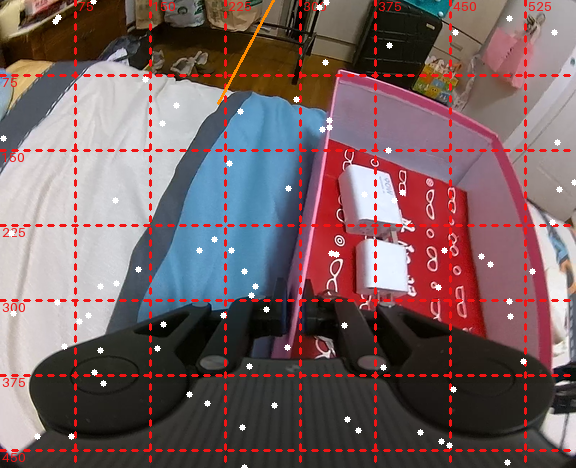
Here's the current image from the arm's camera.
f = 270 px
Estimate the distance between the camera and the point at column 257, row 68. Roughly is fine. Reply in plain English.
The point at column 257, row 68 appears at a camera distance of 115 centimeters.
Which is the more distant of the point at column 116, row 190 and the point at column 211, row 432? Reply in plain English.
Measured from the camera, the farther of the point at column 116, row 190 and the point at column 211, row 432 is the point at column 116, row 190.
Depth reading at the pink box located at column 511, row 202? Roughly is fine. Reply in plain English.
In this image, the depth of the pink box located at column 511, row 202 is roughly 21 centimeters.
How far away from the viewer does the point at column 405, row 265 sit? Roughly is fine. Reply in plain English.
The scene depth at the point at column 405, row 265 is 21 centimeters.
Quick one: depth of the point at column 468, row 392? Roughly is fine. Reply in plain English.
The camera sees the point at column 468, row 392 at a depth of 4 centimeters.
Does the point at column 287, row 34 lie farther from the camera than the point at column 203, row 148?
yes
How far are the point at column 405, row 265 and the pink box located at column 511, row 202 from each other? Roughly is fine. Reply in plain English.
The pink box located at column 511, row 202 lies at a distance from the point at column 405, row 265 of about 15 centimeters.
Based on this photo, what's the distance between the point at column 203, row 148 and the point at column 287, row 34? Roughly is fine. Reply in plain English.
The distance separating the point at column 203, row 148 and the point at column 287, row 34 is roughly 144 centimeters.
